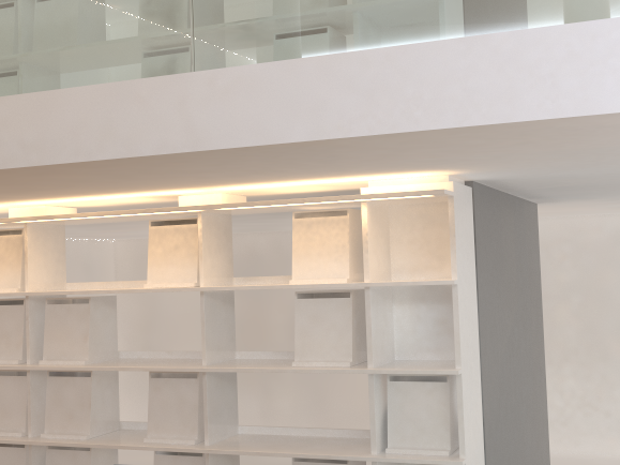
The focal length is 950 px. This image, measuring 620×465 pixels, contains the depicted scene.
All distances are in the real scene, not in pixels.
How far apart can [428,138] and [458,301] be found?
116cm

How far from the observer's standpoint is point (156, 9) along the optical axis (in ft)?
9.16

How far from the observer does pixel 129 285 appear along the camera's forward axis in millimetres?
4443

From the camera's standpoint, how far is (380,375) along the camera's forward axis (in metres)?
3.75

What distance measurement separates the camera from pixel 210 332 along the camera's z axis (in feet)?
13.2

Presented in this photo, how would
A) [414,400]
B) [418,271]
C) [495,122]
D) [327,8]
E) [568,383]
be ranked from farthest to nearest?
1. [568,383]
2. [418,271]
3. [414,400]
4. [327,8]
5. [495,122]

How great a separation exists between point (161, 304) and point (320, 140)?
21.2 ft

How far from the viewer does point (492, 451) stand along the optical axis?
157 inches

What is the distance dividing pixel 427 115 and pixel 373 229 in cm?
140

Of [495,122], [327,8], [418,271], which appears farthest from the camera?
[418,271]

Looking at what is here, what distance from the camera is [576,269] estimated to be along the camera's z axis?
7418 mm

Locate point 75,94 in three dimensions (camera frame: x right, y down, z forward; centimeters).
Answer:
(-69, -40, 276)

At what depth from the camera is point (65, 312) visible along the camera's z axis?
4278 mm

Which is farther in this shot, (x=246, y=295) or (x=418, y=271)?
(x=246, y=295)

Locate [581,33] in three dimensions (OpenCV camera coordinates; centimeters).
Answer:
(64, -47, 225)

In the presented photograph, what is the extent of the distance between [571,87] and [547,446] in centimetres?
372

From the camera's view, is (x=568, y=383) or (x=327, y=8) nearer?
(x=327, y=8)

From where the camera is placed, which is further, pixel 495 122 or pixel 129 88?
pixel 129 88

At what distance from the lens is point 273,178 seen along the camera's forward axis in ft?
11.4

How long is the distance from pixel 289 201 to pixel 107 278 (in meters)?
5.49

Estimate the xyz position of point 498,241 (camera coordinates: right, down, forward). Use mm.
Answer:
(862, 41, 4385)

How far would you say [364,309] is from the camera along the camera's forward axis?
394 cm

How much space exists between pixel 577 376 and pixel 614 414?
1.23 feet
